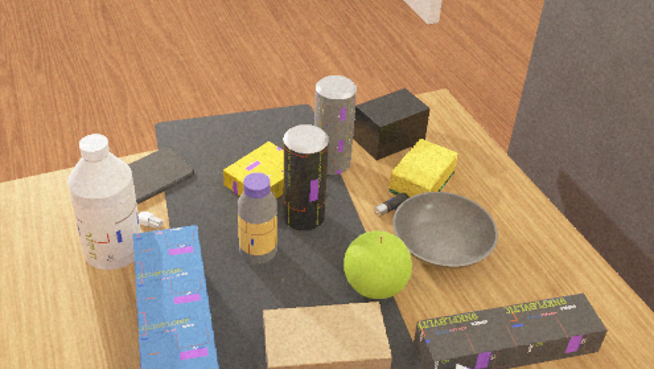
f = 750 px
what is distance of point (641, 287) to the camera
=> 44.8 in
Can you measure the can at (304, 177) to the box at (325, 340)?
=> 7.6 in
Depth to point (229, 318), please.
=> 33.2 in
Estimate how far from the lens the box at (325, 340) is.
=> 31.4 in
